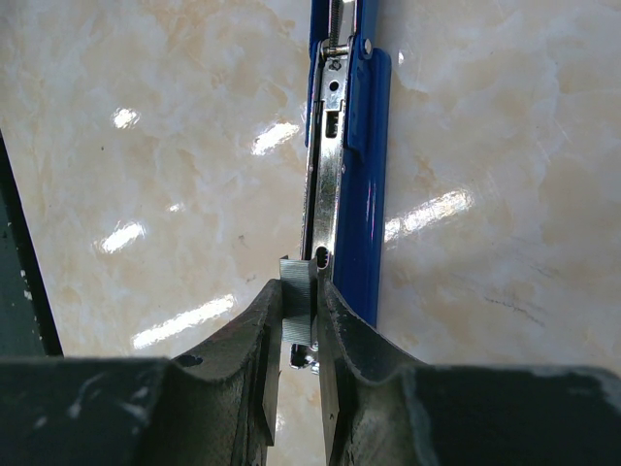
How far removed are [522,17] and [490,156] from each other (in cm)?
5.4

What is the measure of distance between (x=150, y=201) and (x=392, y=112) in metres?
0.160

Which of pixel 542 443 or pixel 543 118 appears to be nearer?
pixel 542 443

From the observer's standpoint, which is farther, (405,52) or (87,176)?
(87,176)

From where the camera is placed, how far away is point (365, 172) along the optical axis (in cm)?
16.3

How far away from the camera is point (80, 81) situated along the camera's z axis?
0.270 meters

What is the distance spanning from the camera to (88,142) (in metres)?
0.269

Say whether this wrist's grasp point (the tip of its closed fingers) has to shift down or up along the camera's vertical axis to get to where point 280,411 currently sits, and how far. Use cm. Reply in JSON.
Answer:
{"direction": "down", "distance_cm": 7.5}

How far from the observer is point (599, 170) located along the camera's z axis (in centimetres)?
13.9

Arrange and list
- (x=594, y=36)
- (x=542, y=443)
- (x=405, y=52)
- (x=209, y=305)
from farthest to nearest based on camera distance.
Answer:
1. (x=209, y=305)
2. (x=405, y=52)
3. (x=594, y=36)
4. (x=542, y=443)

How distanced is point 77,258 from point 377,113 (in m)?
0.245

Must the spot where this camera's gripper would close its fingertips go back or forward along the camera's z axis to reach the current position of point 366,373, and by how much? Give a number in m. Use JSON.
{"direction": "back", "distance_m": 0.084}

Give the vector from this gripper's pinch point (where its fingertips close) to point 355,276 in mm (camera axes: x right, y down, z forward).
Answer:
(23, -3, 16)

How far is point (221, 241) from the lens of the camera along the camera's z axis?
21.9 centimetres

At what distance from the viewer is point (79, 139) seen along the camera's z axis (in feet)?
0.899

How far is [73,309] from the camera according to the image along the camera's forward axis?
286 millimetres

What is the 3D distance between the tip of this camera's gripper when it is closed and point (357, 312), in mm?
34

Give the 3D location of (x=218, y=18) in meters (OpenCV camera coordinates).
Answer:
(-0.052, -0.123, 0.213)

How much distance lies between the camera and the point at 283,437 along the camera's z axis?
206 mm

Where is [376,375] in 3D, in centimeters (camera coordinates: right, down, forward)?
(1.1, 2.4, 6.5)

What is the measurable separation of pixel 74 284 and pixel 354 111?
25.2cm

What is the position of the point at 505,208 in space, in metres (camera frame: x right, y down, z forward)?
(0.079, -0.011, 0.153)

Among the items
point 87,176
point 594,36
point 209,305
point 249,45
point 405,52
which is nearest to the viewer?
point 594,36

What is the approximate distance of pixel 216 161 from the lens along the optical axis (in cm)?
21.8

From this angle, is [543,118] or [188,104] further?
[188,104]

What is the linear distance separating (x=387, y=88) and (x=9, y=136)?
1.064ft

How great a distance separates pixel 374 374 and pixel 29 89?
36.0cm
